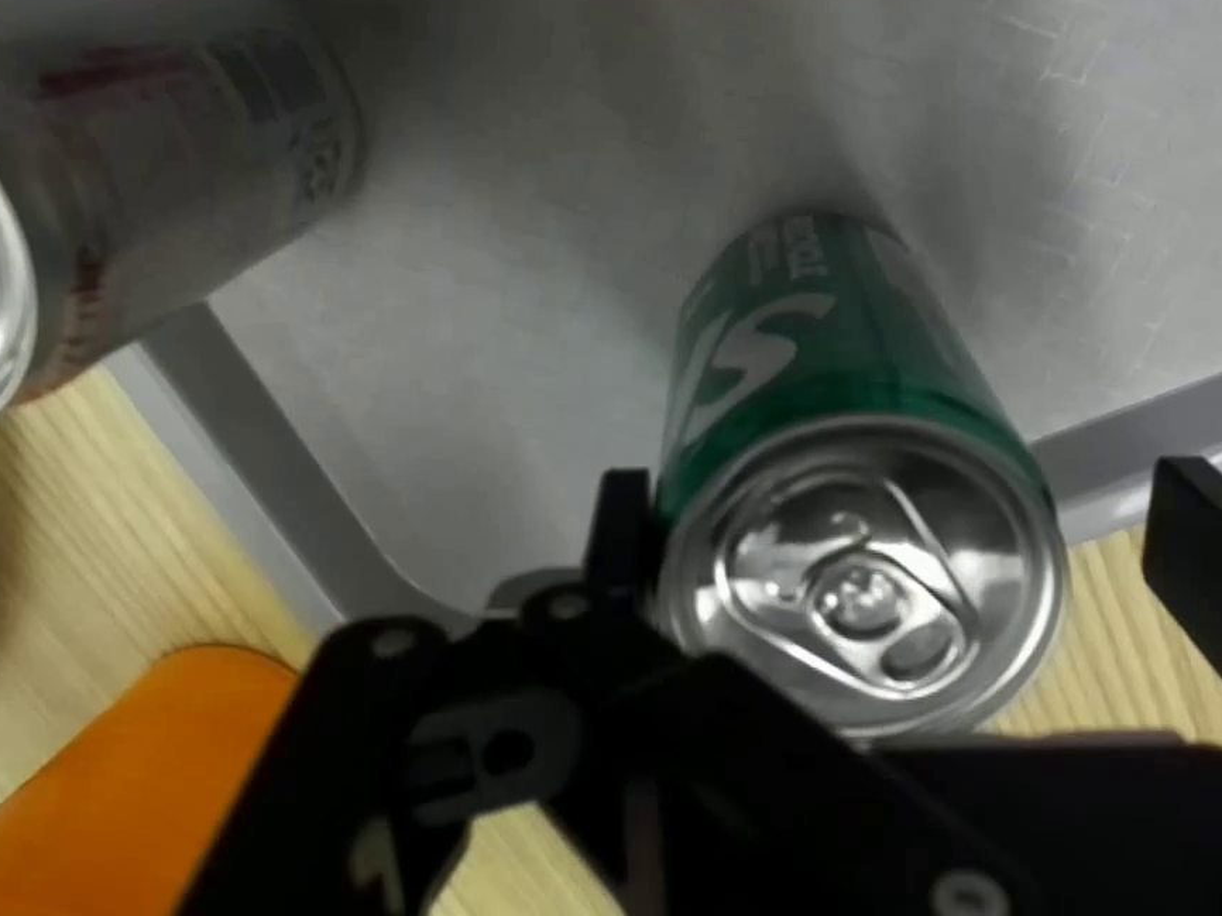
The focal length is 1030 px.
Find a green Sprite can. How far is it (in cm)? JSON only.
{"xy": [862, 572], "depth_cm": 13.8}
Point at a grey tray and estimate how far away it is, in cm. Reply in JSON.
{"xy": [1214, 120], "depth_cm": 20.9}
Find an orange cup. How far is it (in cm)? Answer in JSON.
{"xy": [91, 843], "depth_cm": 22.4}
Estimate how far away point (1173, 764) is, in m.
0.091
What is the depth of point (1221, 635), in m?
0.139
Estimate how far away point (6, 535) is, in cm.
27.1
